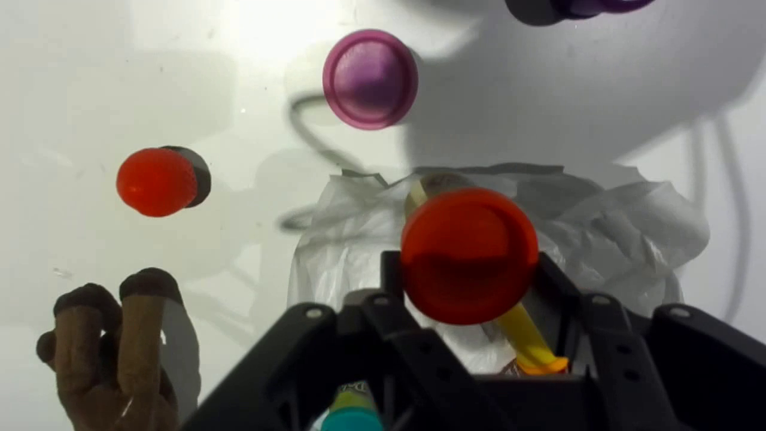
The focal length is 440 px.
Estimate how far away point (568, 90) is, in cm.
28.7
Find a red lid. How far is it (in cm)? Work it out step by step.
Pixel: (469, 238)
Endpoints: (402, 265), (537, 247)
Size in the image = √((537 − 402)² + (265 − 247)²) = 136 px
Physical size ≈ 4.7 cm
Distance = focal length × physical size / size in the image = 440 × 4.7 / 136 = 15.2 cm
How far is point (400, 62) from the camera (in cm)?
22.8
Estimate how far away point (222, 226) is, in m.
0.316
